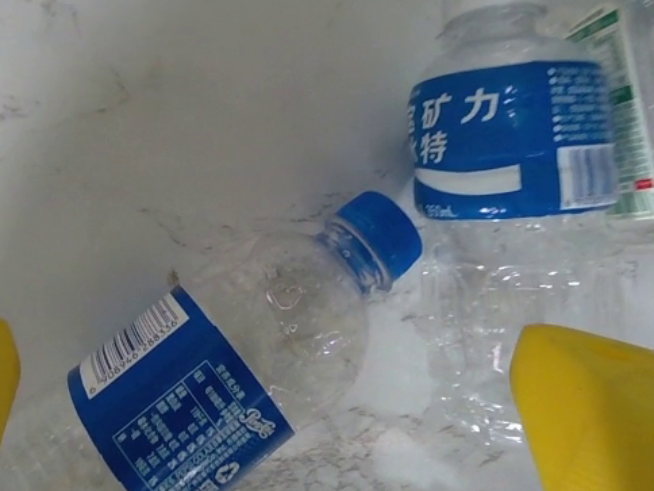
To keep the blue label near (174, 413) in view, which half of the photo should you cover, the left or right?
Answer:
Right.
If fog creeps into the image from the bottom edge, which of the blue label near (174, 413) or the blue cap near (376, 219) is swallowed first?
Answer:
The blue label.
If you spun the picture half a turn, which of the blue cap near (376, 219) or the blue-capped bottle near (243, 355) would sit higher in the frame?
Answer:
The blue-capped bottle.
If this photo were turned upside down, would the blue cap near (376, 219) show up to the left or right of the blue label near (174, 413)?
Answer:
Left.
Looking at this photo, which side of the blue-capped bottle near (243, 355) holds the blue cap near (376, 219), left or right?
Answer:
Right.
